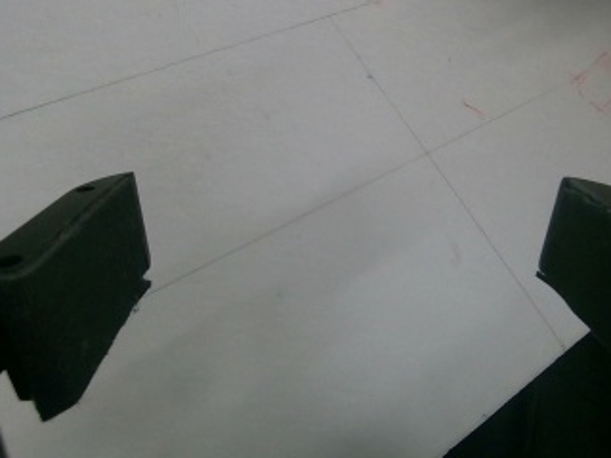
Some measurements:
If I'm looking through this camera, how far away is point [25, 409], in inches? 5.4in.
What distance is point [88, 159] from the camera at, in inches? 6.7in.
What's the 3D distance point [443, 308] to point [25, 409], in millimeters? 157mm.
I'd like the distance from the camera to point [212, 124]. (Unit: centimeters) 18.6cm.
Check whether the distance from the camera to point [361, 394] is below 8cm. No.
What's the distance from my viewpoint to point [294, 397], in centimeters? 15.2cm.
